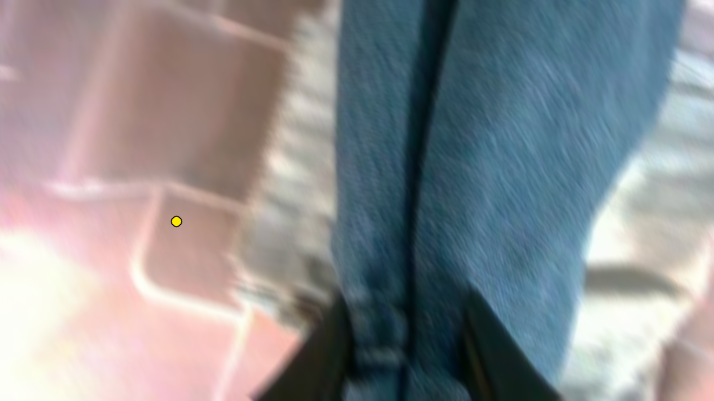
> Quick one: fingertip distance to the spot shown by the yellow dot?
243 millimetres.
